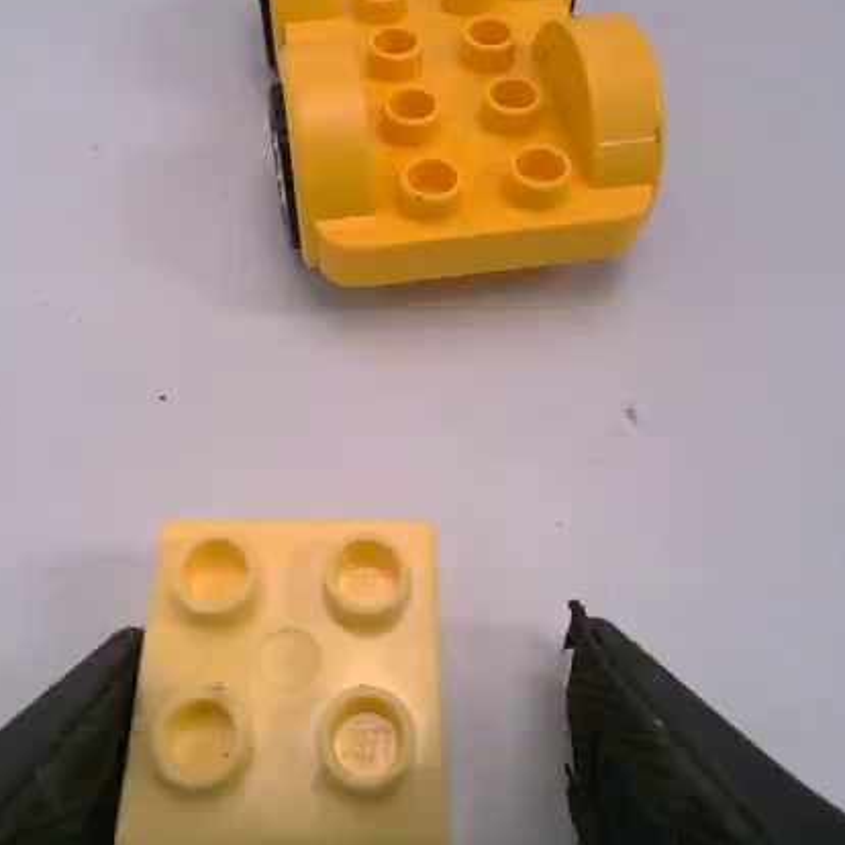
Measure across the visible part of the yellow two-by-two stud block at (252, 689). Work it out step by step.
True size ≈ 3.1 cm
Opposite edges: (137, 689), (439, 689)
Size in the image = 439 - 137 = 302 px
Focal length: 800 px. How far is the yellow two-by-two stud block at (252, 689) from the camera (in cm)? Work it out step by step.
Depth = focal length · true size / size in the image = 800 · 3.1 / 302 = 8.2 cm
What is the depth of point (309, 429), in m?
0.120
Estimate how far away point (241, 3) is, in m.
0.176
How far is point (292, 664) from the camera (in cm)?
8.1
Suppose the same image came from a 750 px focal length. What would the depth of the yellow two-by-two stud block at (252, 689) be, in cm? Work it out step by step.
Depth = focal length · true size / size in the image = 750 · 3.1 / 302 = 7.7 cm
